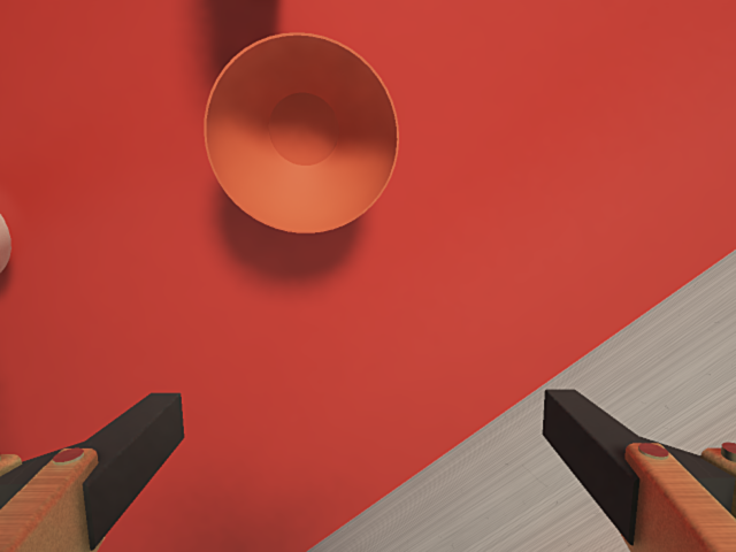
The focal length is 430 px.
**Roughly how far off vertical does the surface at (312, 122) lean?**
90°

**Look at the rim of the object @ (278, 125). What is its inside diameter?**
11.0 centimeters

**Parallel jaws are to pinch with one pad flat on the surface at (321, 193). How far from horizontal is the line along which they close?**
36°

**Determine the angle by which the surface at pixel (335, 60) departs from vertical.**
27°

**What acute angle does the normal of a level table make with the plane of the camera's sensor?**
63°

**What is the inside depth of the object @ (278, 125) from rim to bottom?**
5.3 centimeters

